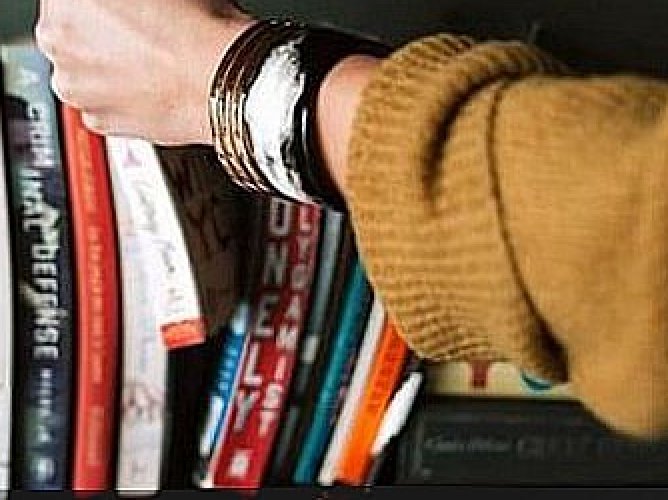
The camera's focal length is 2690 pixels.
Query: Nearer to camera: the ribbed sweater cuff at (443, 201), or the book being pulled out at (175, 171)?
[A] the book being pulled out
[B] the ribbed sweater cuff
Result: [B]
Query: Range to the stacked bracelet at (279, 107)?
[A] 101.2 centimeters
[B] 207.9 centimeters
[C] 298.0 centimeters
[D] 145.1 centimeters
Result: [A]
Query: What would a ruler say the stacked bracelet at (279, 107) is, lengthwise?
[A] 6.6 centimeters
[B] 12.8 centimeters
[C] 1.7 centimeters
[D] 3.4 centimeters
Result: [A]
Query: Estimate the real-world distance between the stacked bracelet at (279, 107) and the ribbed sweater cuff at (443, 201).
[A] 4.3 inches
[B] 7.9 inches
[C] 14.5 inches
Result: [A]
